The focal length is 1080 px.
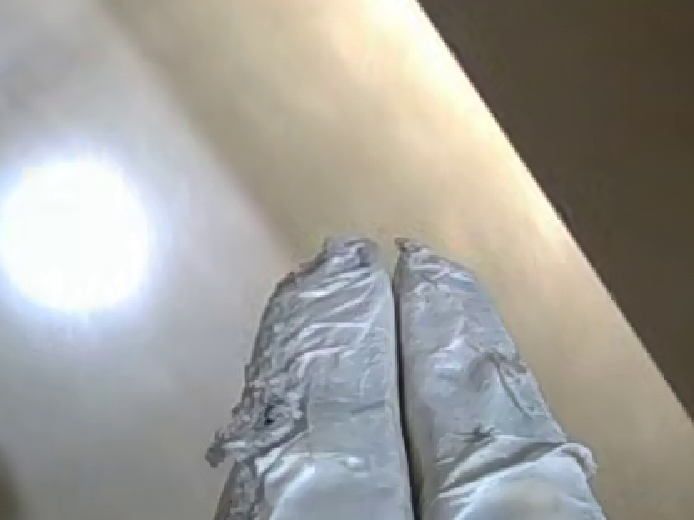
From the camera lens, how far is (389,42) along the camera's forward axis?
72.9cm

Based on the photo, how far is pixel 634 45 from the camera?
1.335 feet

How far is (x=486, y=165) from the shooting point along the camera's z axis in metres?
0.751

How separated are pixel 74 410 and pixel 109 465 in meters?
0.041

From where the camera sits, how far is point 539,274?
76.0 centimetres

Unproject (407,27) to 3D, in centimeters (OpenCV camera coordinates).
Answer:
(3.9, -15.4, 73.5)

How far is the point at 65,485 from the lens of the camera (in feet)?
2.123

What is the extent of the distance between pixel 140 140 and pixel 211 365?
0.482 ft

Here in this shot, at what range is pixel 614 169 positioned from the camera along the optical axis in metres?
0.464

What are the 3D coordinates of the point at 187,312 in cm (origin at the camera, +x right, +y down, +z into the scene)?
(-10.1, 3.4, 67.6)

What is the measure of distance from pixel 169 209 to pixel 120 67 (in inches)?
3.59

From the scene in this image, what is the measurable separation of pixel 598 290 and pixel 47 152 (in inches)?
15.39

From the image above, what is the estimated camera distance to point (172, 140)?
2.222ft

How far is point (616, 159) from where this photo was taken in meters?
0.459

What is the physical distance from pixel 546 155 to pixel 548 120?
0.023m

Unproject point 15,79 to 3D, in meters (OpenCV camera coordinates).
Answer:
(-0.199, -0.108, 0.647)

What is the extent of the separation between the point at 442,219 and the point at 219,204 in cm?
15.4

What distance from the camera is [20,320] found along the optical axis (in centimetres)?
64.3
